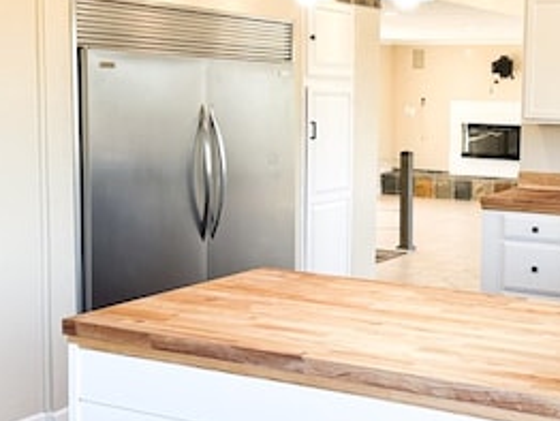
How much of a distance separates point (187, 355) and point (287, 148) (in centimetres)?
320

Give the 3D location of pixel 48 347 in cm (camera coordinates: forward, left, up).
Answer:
(425, 97, -58)

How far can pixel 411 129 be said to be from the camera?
525 inches

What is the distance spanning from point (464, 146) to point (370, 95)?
6.98 meters

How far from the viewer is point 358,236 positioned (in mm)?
6155

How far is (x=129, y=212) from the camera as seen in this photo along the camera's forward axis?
4428mm

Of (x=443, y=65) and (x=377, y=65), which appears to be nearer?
(x=377, y=65)

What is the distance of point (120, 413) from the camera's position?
234 cm

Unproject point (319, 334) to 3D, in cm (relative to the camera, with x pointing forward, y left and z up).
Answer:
(217, -9, -28)

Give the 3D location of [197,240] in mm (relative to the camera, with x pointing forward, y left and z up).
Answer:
(4746, 391, -145)

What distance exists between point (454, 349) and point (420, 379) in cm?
21

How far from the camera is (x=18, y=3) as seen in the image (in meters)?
4.00

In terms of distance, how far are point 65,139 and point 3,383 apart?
1.04 m

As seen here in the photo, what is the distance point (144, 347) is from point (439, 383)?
761 millimetres

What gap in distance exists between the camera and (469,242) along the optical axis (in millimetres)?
9347

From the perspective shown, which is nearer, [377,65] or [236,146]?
[236,146]

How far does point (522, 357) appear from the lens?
1911 mm

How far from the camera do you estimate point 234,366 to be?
211cm

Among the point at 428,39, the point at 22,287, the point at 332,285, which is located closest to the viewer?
the point at 332,285

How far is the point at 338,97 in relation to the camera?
19.0 ft

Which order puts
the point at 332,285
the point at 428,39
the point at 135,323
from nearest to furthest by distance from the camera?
the point at 135,323 < the point at 332,285 < the point at 428,39

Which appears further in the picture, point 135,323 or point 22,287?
point 22,287

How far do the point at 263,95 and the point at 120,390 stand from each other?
2.92 meters
